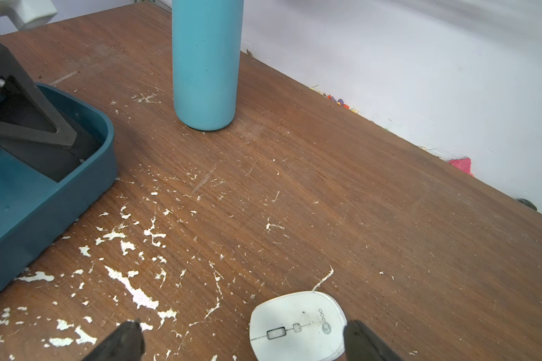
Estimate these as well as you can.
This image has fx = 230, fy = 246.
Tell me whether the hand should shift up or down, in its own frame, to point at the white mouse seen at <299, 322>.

down

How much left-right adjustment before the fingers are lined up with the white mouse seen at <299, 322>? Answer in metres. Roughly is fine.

right 0.06

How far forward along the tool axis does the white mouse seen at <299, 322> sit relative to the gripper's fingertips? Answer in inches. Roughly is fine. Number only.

3

